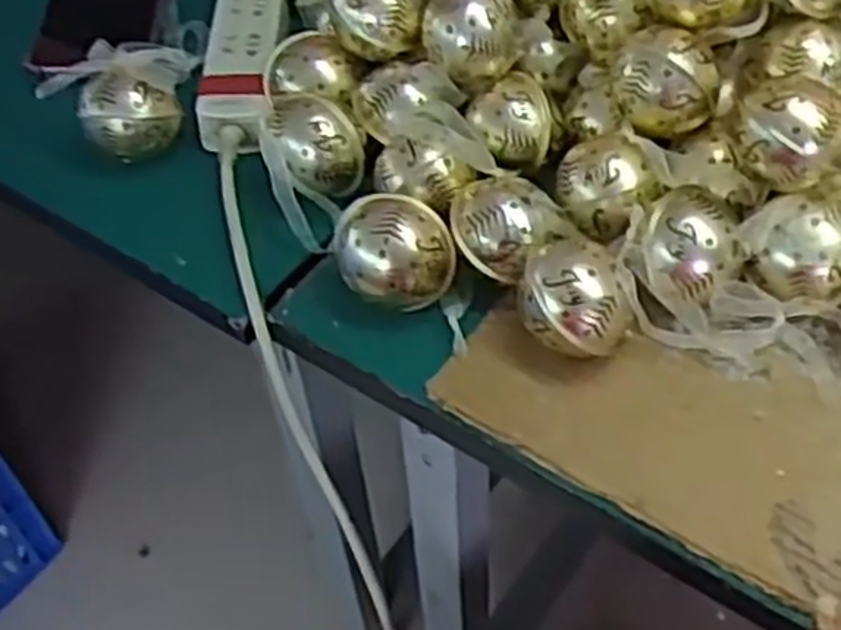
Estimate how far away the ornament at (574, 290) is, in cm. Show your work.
Opposite edges: (574, 237), (574, 357)
Physical size ≈ 5.9 cm
Apparent size = 357 - 237 = 120 px
Focal length ≈ 1060 px
Distance = focal length × physical size / apparent size = 1060 × 5.9 / 120 = 52.1 cm
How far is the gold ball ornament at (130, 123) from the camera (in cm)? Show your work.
Opposite edges: (77, 115), (184, 115)
Physical size ≈ 6.3 cm
Apparent size = 184 - 77 = 107 px
Distance = focal length × physical size / apparent size = 1060 × 6.3 / 107 = 62.4 cm
